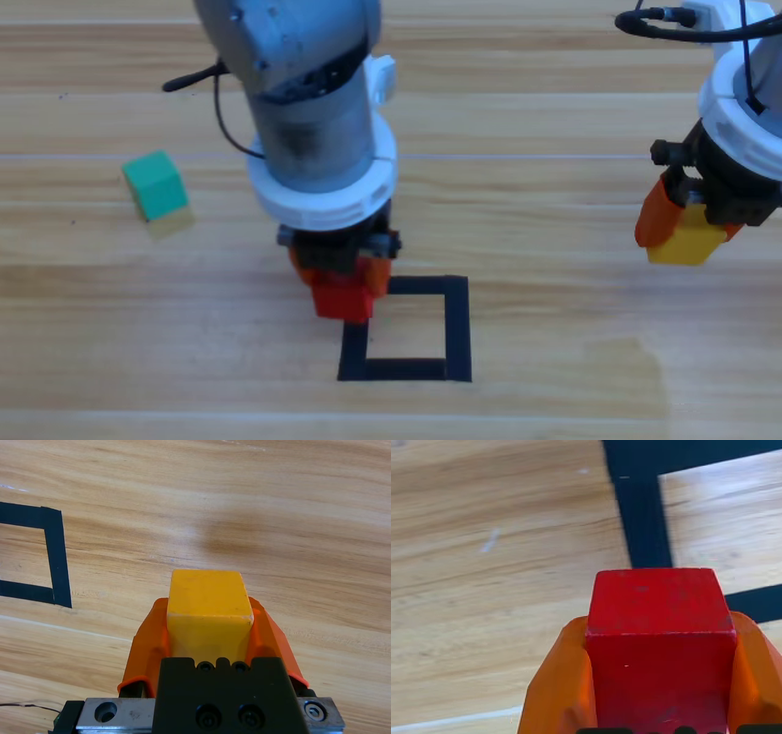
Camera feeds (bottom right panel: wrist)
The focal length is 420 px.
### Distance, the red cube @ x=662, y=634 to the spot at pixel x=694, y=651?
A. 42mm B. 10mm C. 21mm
B

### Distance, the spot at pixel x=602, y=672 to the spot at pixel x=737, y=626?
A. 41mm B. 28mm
A

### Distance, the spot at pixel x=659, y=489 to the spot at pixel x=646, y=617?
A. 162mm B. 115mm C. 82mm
C

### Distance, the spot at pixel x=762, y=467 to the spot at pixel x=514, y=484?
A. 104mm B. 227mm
A

